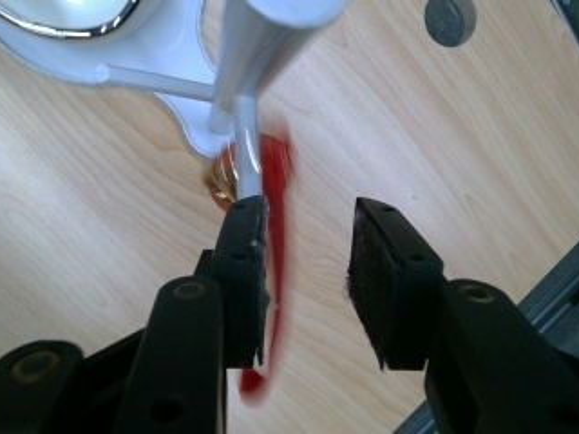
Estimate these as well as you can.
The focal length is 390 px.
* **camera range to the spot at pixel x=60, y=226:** 29.9 cm
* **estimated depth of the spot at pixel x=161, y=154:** 30.7 cm
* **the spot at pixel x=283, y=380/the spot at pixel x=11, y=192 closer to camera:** the spot at pixel x=11, y=192
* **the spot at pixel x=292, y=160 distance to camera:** 33.0 cm
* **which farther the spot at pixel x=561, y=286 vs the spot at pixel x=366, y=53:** the spot at pixel x=561, y=286
